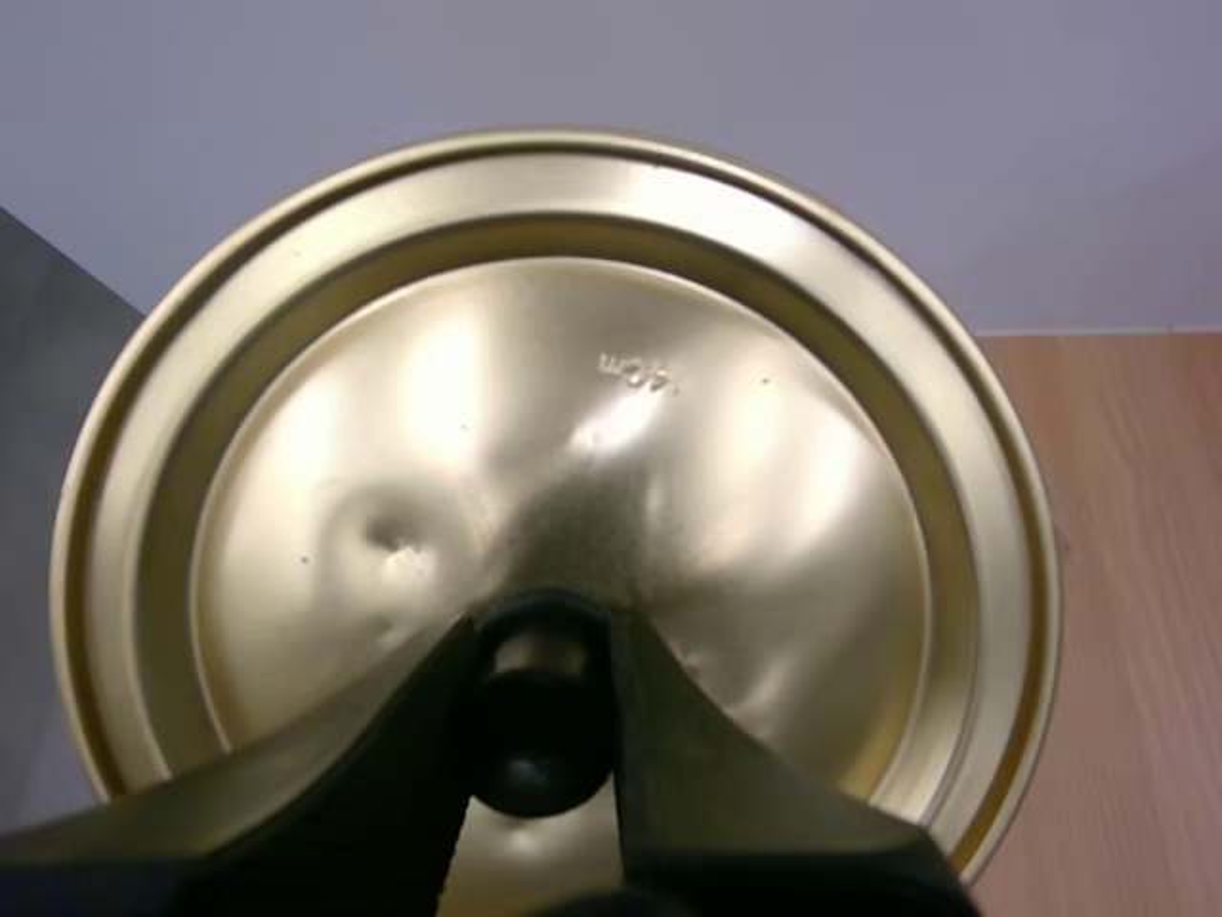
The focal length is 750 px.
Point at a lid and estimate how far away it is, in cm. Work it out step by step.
Location: (604, 367)
Edges: (80, 438), (1048, 528)
Size in pixels = sqrt((1048 - 80)**2 + (528 - 438)**2) = 972 px
Real size ~ 18.1 cm
Depth = focal length * real size / size in pixels = 750 * 18.1 / 972 = 14.0 cm
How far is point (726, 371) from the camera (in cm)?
14.5
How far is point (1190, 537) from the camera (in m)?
0.366
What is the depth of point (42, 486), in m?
1.391
